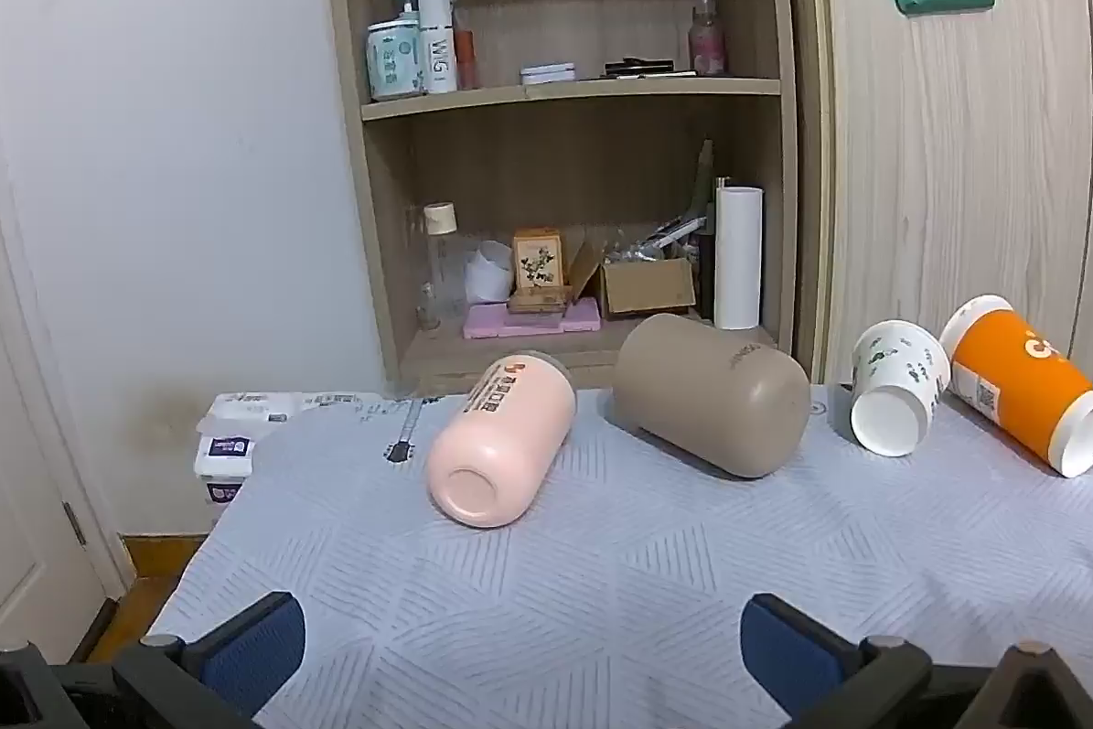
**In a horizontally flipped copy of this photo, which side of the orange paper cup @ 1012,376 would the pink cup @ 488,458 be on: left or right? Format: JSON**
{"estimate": "right"}

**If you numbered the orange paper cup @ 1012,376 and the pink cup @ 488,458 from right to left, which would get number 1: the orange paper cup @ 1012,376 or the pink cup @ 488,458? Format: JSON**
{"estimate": "the orange paper cup"}

